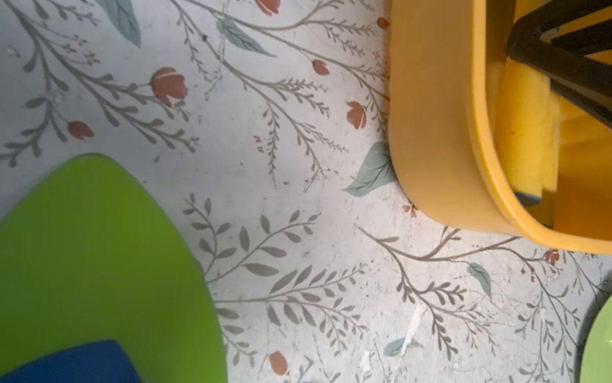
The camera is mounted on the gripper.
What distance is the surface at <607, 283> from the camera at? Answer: The surface at <607, 283> sits about 268mm away.
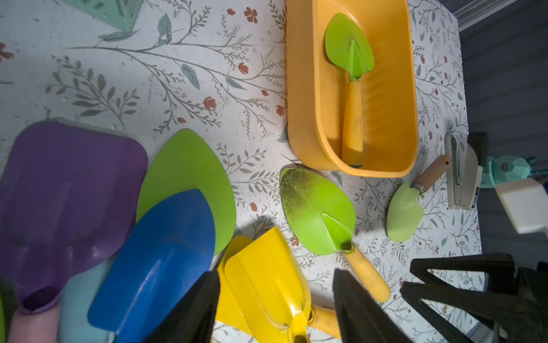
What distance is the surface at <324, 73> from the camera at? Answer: The surface at <324, 73> sits about 250mm away.
